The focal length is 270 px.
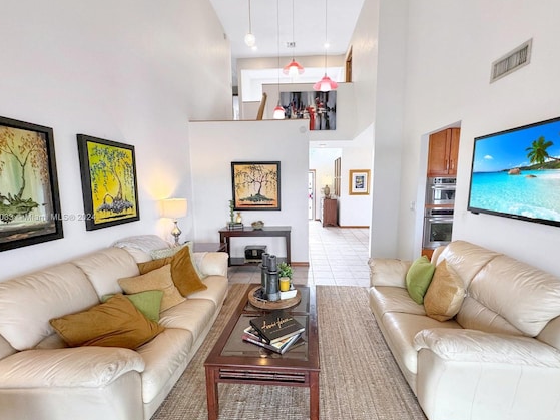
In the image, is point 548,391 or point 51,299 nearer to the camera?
point 548,391

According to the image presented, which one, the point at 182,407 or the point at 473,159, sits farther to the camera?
the point at 473,159

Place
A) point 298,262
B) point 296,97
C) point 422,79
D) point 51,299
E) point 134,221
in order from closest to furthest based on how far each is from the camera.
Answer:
point 51,299 < point 134,221 < point 422,79 < point 298,262 < point 296,97

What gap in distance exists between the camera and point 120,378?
135 centimetres

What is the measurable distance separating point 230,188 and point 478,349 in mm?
3924

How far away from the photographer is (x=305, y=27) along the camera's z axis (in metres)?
6.43

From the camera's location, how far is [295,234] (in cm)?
471

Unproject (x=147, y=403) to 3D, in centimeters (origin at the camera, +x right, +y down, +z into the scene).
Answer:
(-74, 109, 153)

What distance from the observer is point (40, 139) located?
202 cm

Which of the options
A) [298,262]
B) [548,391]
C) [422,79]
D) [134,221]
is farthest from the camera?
[298,262]

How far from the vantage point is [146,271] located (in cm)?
246

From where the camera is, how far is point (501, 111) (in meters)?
2.30

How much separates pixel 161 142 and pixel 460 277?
3627 mm

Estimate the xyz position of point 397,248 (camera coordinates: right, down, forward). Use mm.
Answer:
(1996, 651, 4552)

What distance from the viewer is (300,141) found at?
449 centimetres

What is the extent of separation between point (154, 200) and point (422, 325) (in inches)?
125

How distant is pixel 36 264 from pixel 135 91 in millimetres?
2019

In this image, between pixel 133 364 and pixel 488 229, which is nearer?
pixel 133 364

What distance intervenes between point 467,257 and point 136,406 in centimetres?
254

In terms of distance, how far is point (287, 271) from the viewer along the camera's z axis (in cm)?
240

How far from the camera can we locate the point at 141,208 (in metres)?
3.22

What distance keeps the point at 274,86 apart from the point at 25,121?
5.55 m

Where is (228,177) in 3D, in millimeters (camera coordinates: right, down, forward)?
(-850, -532, 4650)
